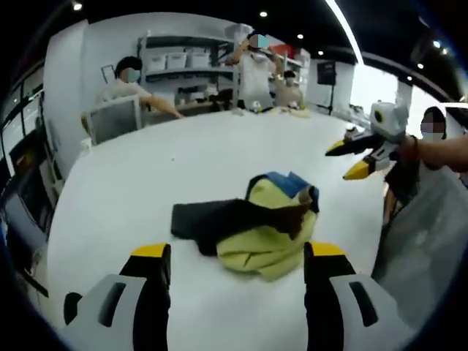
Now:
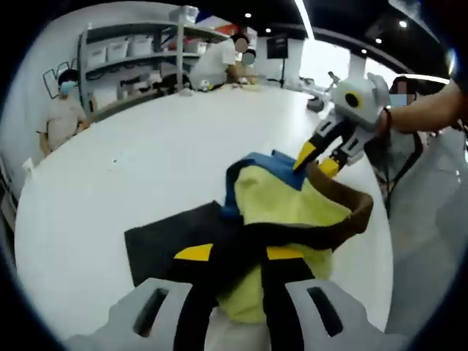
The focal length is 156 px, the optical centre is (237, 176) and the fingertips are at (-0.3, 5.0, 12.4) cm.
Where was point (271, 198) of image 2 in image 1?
[271, 201]
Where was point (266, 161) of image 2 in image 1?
[279, 179]
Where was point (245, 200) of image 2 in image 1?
[254, 199]
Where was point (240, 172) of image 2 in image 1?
[256, 182]
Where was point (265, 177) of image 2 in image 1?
[270, 187]
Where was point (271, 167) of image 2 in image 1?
[279, 182]
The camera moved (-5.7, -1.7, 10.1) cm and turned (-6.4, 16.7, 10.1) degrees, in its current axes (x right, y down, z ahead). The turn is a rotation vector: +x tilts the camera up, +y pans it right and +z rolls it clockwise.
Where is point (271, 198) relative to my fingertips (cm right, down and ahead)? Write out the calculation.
Same point in image 1: (271, 201)
Lens distortion: small
Corrected for the turn = (271, 201) rotated by (6.4, -16.7, -10.1) degrees = (227, 181)
Parallax in x = 227 − 271 = -44 px
Pixels from centre = 227 − 237 = -10 px
Depth = (focal length × move right − pixels from centre × move ahead) ÷ parallax = (156 × (-5.7) − (-10) × 10.1) ÷ (-44) = (-889.2 − (-101)) ÷ (-44) = -788.2 ÷ (-44) = 17.9 cm
Right of the camera = (x − centre x) × depth ÷ focal length = (271 − 237) × 17.9 ÷ 156 = 3.9 cm
Down from the camera = (y − centre y) × depth ÷ focal length = (198 − 176) × 17.9 ÷ 156 = 2.5 cm
From the fingertips = (right, down, depth) − fingertips = (3.9, 2.5, 17.9) − (-0.3, 5.0, 12.4) = (4.2, -2.5, 5.5) cm
Between the fingers? no
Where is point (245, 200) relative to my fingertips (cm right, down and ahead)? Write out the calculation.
Same point in image 1: (254, 199)
Lens distortion: small
Corrected for the turn = (254, 199) rotated by (6.4, -16.7, -10.1) degrees = (211, 182)
Parallax in x = 211 − 245 = -34 px
Pixels from centre = 211 − 237 = -26 px
Depth = (focal length × move right − pixels from centre × move ahead) ÷ parallax = (156 × (-5.7) − (-26) × 10.1) ÷ (-34) = (-889.2 − (-262.6)) ÷ (-34) = -626.6 ÷ (-34) = 18.4 cm
Right of the camera = (x − centre x) × depth ÷ focal length = (245 − 237) × 18.4 ÷ 156 = 0.9 cm
Down from the camera = (y − centre y) × depth ÷ focal length = (200 − 176) × 18.4 ÷ 156 = 2.8 cm
From the fingertips = (right, down, depth) − fingertips = (0.9, 2.8, 18.4) − (-0.3, 5.0, 12.4) = (1.2, -2.2, 6.0) cm
Between the fingers? no
